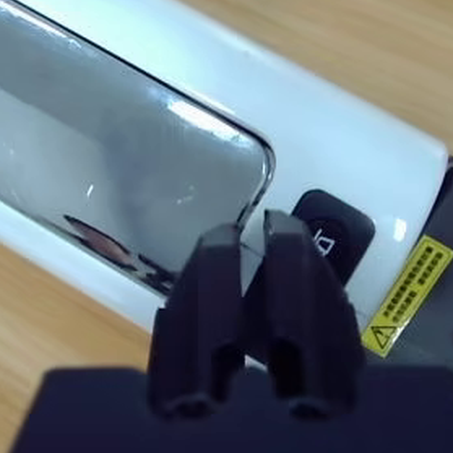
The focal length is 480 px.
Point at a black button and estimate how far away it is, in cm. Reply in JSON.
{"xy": [333, 232], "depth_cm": 11.8}
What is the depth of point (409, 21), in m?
0.310
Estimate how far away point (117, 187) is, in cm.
12.8
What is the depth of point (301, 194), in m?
0.120
